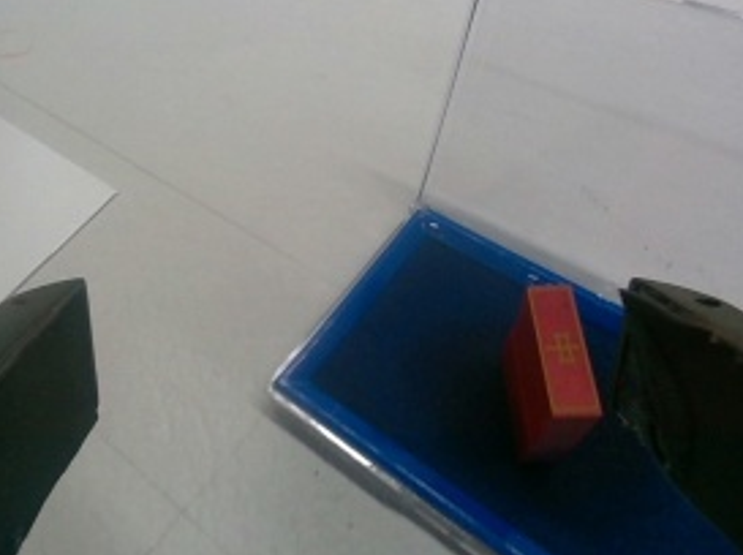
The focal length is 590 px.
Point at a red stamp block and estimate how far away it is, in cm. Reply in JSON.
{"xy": [553, 368], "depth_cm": 13.2}
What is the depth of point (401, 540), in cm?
16.9
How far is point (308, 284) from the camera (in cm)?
21.8
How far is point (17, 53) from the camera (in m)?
0.325
